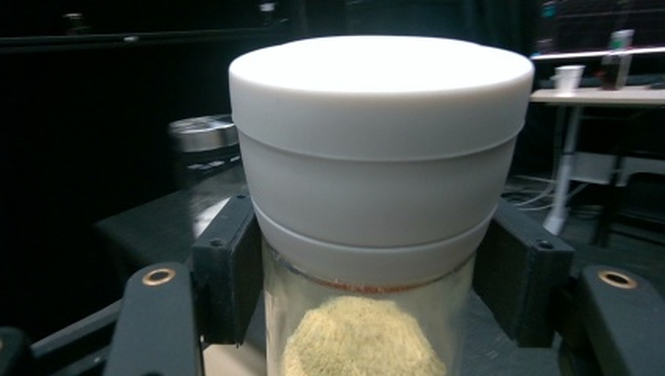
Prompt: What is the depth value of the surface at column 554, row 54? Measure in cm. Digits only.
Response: 169.9

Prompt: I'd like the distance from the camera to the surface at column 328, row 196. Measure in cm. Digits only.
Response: 5.8

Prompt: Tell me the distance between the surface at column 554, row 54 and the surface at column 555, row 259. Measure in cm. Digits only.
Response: 206.8

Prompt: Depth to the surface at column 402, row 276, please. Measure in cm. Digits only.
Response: 6.5

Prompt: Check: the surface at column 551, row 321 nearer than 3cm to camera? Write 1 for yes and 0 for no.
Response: 0

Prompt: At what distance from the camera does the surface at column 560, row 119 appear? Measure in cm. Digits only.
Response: 172.2

